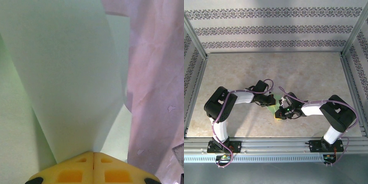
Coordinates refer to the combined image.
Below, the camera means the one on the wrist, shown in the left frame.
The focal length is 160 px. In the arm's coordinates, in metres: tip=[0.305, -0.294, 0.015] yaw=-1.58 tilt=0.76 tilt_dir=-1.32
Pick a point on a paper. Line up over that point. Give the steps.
Paper: pixel (65, 74)
Spot straight below the gripper: (92, 160)
Gap right in the picture ~ -0.017 m
Gap up in the picture ~ 0.051 m
Picture right, in the arm's axes = (cos(yaw), sin(yaw)) = (cos(-1.58), sin(-1.58)) = (-0.009, -1.000)
Picture up, in the arm's axes = (-sin(yaw), cos(yaw)) = (1.000, -0.009)
Move = gap right * picture right + gap up * picture up = -0.017 * (-0.009, -1.000) + 0.051 * (1.000, -0.009) = (0.051, 0.017) m
New position = tip + move = (0.305, -0.294) + (0.051, 0.017) = (0.356, -0.277) m
Length of the move = sqrt(0.051**2 + 0.017**2) = 0.054 m
Lined up to begin with (within 0.02 m)? 0.054 >= 0.02, so no
